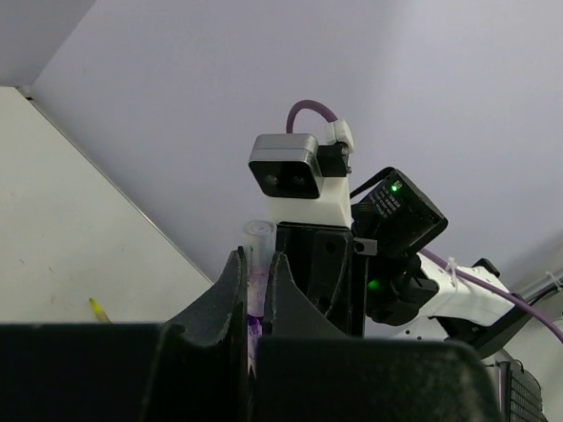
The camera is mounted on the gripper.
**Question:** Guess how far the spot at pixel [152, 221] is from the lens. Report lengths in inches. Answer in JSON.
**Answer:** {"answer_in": 32.0}

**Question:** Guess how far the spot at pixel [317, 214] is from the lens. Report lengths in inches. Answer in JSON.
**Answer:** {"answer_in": 9.8}

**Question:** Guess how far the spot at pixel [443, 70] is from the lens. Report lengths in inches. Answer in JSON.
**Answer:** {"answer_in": 27.1}

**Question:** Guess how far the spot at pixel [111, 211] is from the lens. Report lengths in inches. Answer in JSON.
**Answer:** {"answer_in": 27.1}

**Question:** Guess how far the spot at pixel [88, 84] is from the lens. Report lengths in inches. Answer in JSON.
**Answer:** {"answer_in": 29.2}

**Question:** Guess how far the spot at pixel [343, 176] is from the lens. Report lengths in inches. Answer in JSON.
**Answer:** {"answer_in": 9.5}

